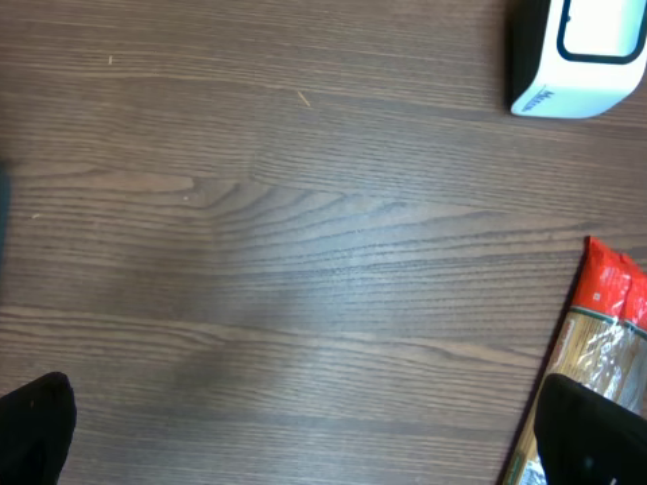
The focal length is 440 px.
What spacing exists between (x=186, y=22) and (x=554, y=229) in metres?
0.387

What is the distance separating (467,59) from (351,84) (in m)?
0.115

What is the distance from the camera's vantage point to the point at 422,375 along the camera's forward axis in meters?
0.387

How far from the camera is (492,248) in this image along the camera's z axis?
406 millimetres

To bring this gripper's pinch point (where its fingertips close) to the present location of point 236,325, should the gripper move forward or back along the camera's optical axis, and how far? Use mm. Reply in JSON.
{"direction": "forward", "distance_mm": 277}

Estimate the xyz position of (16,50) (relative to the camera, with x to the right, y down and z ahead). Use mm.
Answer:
(-270, -169, 369)

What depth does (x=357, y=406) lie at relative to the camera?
37.8 cm

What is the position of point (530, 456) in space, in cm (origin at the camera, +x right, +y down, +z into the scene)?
(4.2, 4.4, 9.0)

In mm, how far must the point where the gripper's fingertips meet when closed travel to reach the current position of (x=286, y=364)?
289

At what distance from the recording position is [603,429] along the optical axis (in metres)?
0.075

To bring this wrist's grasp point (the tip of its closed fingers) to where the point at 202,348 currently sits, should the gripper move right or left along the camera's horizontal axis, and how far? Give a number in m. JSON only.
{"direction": "left", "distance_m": 0.097}

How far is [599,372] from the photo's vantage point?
0.407 m

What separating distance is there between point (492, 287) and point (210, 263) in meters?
0.252

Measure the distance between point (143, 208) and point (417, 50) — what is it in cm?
28.9

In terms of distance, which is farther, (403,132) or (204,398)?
(403,132)

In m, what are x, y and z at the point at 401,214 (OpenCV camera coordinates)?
(0.069, -0.025, 0.398)

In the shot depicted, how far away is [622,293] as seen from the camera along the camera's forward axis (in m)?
0.412

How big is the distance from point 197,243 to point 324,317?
0.127m

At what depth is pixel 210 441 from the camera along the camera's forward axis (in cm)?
36.0

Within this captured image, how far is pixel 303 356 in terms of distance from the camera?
0.376 metres

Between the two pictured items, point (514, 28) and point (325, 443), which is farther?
point (514, 28)

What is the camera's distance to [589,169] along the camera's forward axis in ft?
1.393

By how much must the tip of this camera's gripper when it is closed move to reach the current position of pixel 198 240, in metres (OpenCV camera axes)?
(-0.102, -0.036, 0.279)

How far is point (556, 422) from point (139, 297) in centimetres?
34.4

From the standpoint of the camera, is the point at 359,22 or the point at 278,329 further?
the point at 359,22
